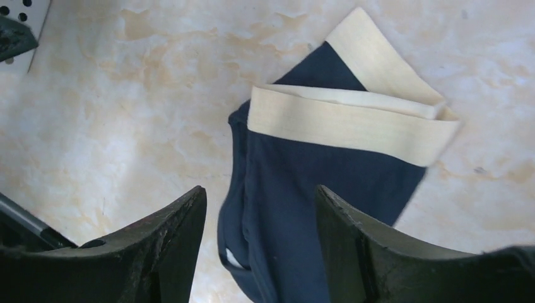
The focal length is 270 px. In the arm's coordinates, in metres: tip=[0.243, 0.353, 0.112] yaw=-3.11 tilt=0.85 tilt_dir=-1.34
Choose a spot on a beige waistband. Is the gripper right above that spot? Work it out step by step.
Beige waistband: pixel (394, 121)
Going straight down, the gripper lands at: (283, 174)
Gap right in the image ≈ 0.084 m
Gap up in the image ≈ 0.042 m
Image right, in the arm's axes = (cos(yaw), sin(yaw)) = (cos(-3.11), sin(-3.11)) = (-1.000, -0.032)
Image up, in the arm's axes = (-sin(yaw), cos(yaw)) = (0.032, -1.000)
Move = gap right × image right + gap up × image up = 0.084 × (-1.000, -0.032) + 0.042 × (0.032, -1.000) = (-0.083, -0.045) m
Target = tip + move = (0.243, 0.353) + (-0.083, -0.045) = (0.160, 0.308) m
Length of the move = √((-0.083)² + (-0.045)²) = 0.094 m
Lined up (within 0.02 m)? 0.094 ≥ 0.02, so no
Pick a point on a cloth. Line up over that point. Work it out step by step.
Cloth: pixel (346, 127)
Going straight down, the gripper lands at: (283, 174)
Gap right in the image ≈ 0.051 m
Gap up in the image ≈ 0.038 m
Image right, in the arm's axes = (cos(yaw), sin(yaw)) = (cos(-3.11), sin(-3.11)) = (-1.000, -0.032)
Image up, in the arm's axes = (-sin(yaw), cos(yaw)) = (0.032, -1.000)
Move = gap right × image right + gap up × image up = 0.051 × (-1.000, -0.032) + 0.038 × (0.032, -1.000) = (-0.050, -0.040) m
Target = tip + move = (0.243, 0.353) + (-0.050, -0.040) = (0.193, 0.313) m
Length of the move = √((-0.050)² + (-0.040)²) = 0.064 m
Lined up before the move (within 0.02 m)? 0.064 ≥ 0.02, so no
